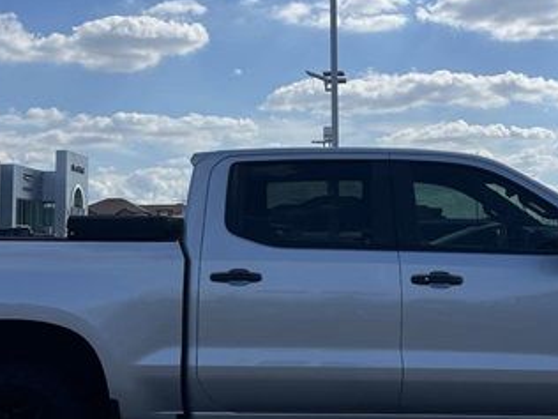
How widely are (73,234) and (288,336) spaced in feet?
4.92

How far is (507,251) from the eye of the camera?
18.5 feet

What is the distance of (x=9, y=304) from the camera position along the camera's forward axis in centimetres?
570

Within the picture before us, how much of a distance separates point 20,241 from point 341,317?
1825 mm

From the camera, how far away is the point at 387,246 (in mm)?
5706

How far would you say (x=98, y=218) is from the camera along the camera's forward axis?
6.15 meters

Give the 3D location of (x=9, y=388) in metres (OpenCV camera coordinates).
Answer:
(-1.43, 0.95, 5.70)

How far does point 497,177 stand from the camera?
230 inches

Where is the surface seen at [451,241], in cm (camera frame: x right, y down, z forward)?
(95, 18, 573)

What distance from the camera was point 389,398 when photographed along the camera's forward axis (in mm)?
5606

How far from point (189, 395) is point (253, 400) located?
34cm

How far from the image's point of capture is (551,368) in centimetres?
552

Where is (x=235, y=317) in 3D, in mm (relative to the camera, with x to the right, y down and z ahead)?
(-228, 573, 5602)

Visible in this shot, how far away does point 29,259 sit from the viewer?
577cm

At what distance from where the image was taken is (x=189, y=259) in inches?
225

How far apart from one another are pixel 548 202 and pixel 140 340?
93.0 inches

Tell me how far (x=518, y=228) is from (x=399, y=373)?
1043 mm

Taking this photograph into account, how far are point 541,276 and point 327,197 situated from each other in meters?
1.26
